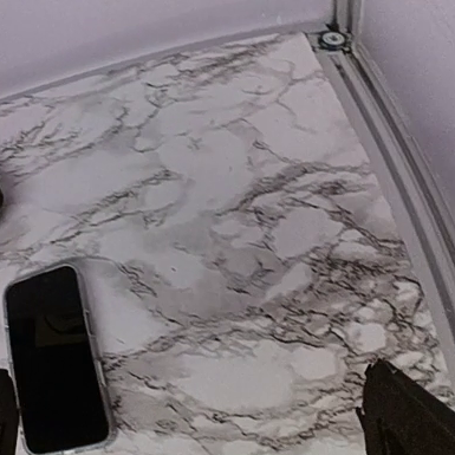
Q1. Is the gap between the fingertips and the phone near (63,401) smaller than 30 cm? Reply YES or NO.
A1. YES

